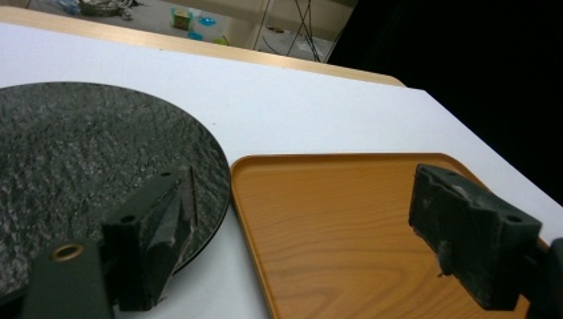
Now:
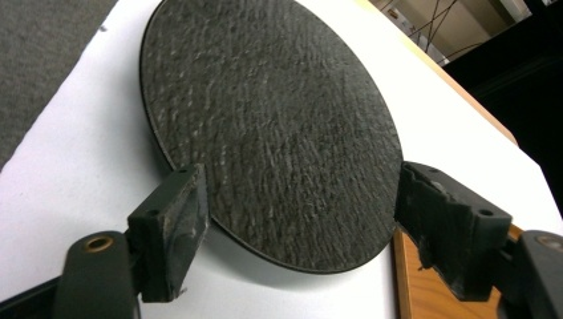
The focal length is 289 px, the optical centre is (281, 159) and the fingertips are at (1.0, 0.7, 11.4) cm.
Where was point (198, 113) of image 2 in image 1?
out of view
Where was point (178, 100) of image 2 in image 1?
out of view
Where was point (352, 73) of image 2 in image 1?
[155, 111]
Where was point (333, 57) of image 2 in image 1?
[129, 107]
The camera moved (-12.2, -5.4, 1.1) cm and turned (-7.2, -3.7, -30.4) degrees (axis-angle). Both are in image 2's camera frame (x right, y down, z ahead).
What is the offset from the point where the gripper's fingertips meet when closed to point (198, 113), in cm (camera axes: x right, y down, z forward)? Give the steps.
Same point in image 1: out of view, so can't triangulate
Depth by eye ≈ 16.3 cm
Right of the camera = (x - centre x) * depth / focal length = (198 - 281) * 16.3 / 289 = -4.7 cm
Down from the camera = (y - centre y) * depth / focal length = (113 - 159) * 16.3 / 289 = -2.6 cm
Offset = (right, down, depth) - fingertips = (-4.7, -2.6, 16.3) - (1.0, 0.7, 11.4) = (-5.7, -3.3, 4.9) cm
Between the fingers? no
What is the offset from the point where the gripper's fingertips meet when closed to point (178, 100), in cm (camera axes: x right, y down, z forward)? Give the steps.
Same point in image 1: out of view, so can't triangulate
Depth by eye ≈ 15.7 cm
Right of the camera = (x - centre x) * depth / focal length = (178 - 281) * 15.7 / 289 = -5.6 cm
Down from the camera = (y - centre y) * depth / focal length = (100 - 159) * 15.7 / 289 = -3.2 cm
Offset = (right, down, depth) - fingertips = (-5.6, -3.2, 15.7) - (1.0, 0.7, 11.4) = (-6.6, -3.9, 4.3) cm
Between the fingers? no
